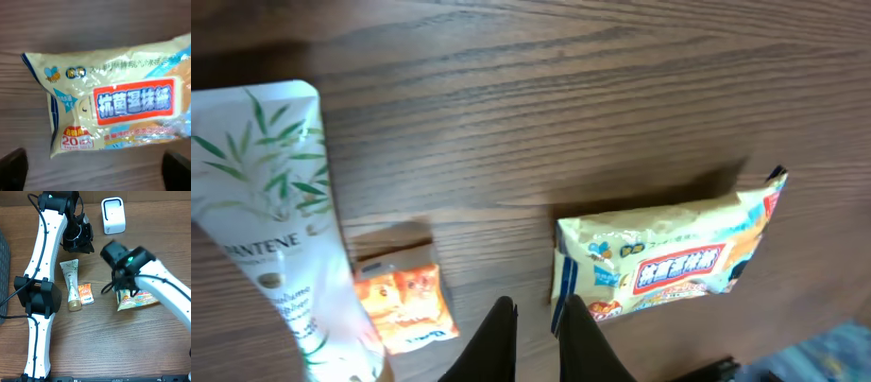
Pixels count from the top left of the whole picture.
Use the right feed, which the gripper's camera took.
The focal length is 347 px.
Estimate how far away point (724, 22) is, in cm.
24.5
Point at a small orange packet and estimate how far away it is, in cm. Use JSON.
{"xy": [402, 303], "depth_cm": 21.8}
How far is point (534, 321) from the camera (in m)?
0.329
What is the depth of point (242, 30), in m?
0.149
